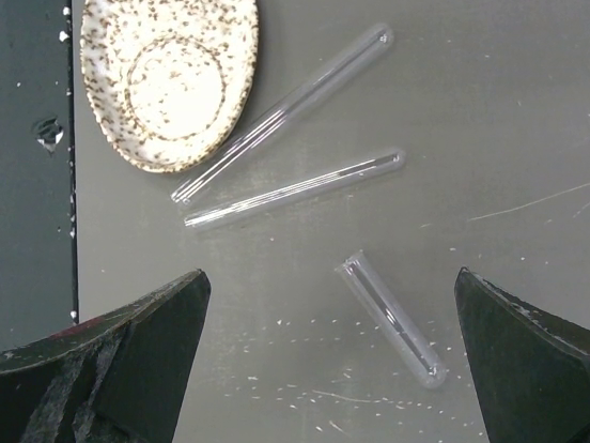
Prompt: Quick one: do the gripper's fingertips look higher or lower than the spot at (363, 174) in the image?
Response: lower

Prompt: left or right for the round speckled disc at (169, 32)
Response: left

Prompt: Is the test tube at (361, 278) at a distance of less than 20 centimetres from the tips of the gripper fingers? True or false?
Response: true

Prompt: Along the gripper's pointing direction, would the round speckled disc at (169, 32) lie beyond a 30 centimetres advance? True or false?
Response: false

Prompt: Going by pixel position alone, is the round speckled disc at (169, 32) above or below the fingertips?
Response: above

